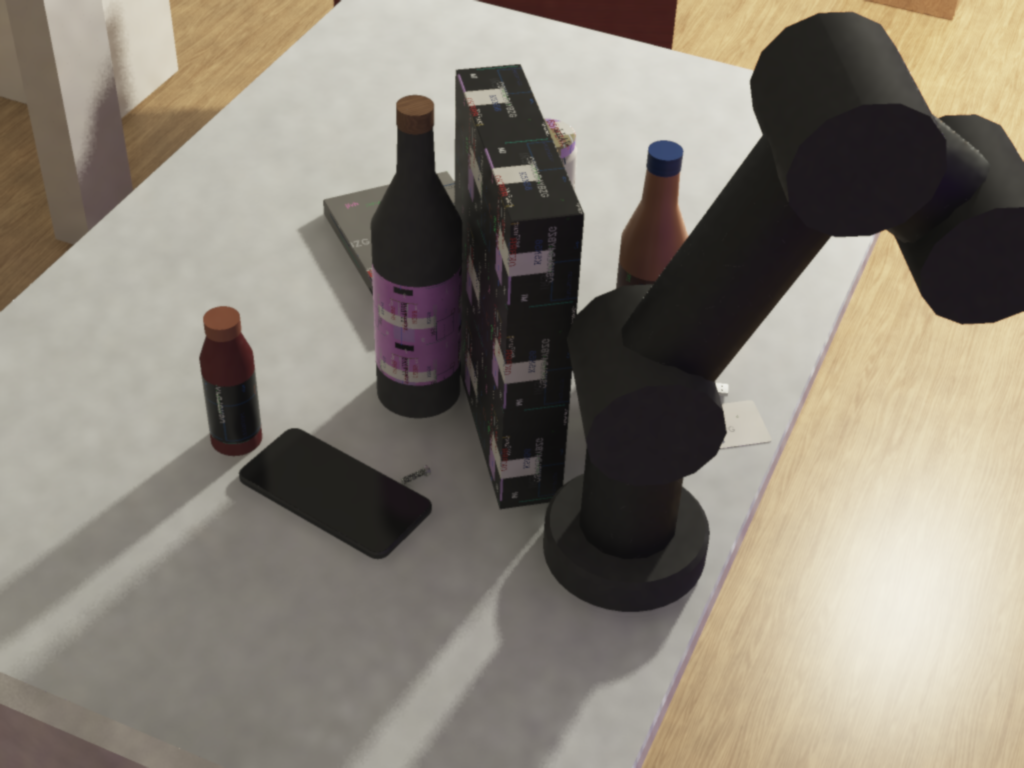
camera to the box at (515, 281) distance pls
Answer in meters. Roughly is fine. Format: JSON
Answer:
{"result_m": 1.1}
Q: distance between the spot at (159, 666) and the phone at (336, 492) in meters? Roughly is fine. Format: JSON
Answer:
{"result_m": 0.2}
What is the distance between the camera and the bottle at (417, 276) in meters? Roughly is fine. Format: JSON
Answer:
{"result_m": 1.3}
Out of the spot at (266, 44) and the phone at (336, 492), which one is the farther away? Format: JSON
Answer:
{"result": "spot at (266, 44)"}
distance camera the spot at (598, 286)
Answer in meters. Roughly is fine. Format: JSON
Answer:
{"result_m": 1.5}
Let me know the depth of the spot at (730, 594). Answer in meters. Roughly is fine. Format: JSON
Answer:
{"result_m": 2.2}
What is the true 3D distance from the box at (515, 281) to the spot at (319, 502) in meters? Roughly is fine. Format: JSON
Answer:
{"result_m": 0.3}
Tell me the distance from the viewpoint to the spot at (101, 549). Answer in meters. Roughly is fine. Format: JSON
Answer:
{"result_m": 1.2}
